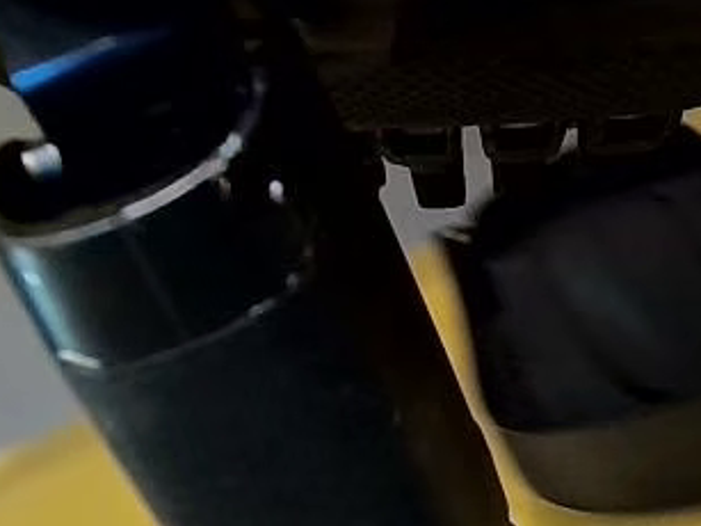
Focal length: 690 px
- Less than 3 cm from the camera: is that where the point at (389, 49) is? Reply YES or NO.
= NO
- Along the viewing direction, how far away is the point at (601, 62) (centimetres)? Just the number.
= 6.6
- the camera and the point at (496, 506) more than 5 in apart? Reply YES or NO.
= NO
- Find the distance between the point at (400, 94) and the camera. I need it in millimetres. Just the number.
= 74
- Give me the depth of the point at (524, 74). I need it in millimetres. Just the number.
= 68
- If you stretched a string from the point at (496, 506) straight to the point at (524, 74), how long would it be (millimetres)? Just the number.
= 44
